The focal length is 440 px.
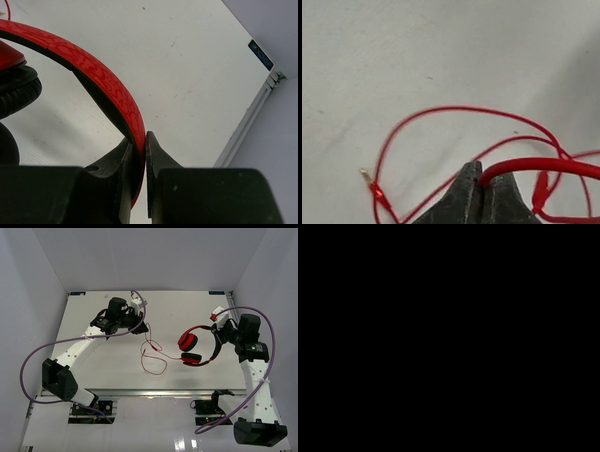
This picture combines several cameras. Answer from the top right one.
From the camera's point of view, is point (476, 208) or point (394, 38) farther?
point (394, 38)

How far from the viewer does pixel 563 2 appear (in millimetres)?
419

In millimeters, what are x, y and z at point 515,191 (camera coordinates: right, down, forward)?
(17, 21, 114)

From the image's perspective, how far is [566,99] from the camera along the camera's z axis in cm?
40.6

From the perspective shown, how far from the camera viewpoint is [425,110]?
1.219 ft

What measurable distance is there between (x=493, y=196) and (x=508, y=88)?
0.29 m

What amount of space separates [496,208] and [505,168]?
0.128ft

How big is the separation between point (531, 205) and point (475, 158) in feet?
0.22

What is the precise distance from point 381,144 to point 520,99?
12.7 cm

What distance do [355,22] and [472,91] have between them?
0.11m

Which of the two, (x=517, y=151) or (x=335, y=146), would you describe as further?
(x=517, y=151)

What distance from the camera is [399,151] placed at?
1.185ft

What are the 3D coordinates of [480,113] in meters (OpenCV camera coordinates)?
(0.026, 0.002, 0.383)

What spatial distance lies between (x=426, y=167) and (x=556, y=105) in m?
0.13

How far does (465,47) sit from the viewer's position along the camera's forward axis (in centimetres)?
38.8

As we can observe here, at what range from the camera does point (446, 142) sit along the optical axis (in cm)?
37.2

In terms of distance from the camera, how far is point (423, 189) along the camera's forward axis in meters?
0.36

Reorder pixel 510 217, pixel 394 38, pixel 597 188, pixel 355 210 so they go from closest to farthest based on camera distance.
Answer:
pixel 510 217 → pixel 355 210 → pixel 394 38 → pixel 597 188

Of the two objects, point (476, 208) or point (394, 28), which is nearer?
point (476, 208)

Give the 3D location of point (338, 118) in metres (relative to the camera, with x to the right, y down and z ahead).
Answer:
(-0.086, 0.005, 0.353)

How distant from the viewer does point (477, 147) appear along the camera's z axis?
37.8 cm

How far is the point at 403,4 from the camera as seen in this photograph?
37.8 centimetres

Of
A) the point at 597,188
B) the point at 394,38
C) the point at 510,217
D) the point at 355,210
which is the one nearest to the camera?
the point at 510,217
